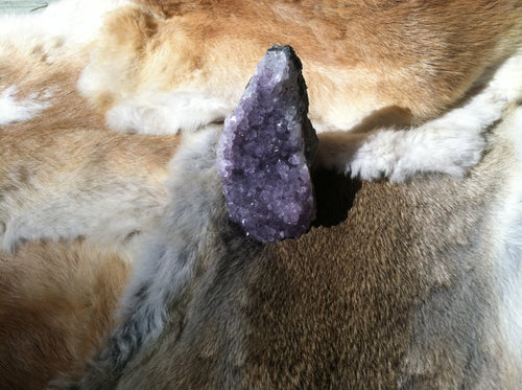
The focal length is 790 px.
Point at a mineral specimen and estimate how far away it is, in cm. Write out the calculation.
Position in the image: (269, 151)
Edge pixels: (265, 241), (276, 46)
Apparent span = sqrt((276 - 265)**2 + (241 - 46)**2) = 195 px
Real span ~ 10.5 cm
Distance from the camera = focal length * real span / apparent span = 790 * 10.5 / 195 = 42.5 cm
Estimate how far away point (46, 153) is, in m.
0.481
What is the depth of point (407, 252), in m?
0.438
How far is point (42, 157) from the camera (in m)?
0.479
